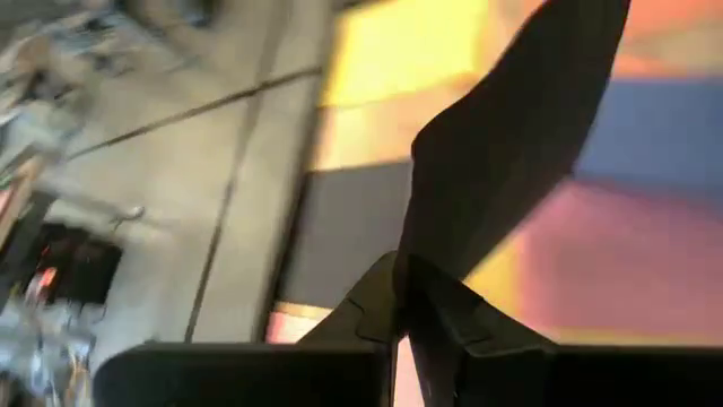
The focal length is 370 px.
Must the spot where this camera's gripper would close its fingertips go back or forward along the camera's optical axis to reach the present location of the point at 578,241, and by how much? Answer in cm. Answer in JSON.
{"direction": "forward", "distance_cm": 28.0}

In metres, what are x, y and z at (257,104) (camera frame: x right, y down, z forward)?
(-0.748, -0.709, 2.543)

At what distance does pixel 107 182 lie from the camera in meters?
3.393

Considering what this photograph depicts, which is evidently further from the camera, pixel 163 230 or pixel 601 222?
pixel 163 230

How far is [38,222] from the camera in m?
2.548

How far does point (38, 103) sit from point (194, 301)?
296.8 cm

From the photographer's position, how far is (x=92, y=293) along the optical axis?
2.639 meters

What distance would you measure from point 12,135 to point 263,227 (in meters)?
3.108

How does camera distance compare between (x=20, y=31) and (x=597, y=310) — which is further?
(x=20, y=31)

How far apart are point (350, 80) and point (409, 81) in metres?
0.137

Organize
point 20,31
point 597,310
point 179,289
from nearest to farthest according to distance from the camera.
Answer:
point 597,310
point 179,289
point 20,31

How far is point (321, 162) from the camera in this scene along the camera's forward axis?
26.03 inches

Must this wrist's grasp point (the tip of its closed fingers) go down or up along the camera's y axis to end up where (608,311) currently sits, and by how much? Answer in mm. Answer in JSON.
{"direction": "down", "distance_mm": 84}

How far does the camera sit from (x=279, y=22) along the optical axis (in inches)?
108.36

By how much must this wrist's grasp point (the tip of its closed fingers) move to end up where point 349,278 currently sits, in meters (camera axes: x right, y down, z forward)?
(-0.032, 0.087, 0.429)

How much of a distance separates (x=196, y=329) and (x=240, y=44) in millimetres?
2236

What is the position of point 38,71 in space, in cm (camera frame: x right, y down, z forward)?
(-310.7, -128.4, 345.5)

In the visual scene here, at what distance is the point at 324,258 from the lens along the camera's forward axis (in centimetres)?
57.8

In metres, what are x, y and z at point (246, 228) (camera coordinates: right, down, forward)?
(-0.686, 0.131, 2.132)

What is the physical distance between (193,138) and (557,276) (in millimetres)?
2985

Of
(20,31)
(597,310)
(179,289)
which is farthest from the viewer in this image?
(20,31)

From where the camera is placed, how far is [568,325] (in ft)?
1.209

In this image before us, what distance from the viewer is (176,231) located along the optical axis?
2.525 metres

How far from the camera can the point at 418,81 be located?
23.59 inches

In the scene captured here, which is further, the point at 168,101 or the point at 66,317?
the point at 168,101

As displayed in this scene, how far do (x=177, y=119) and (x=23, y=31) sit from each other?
148.8 cm

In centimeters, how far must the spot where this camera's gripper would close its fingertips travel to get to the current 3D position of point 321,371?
7.7
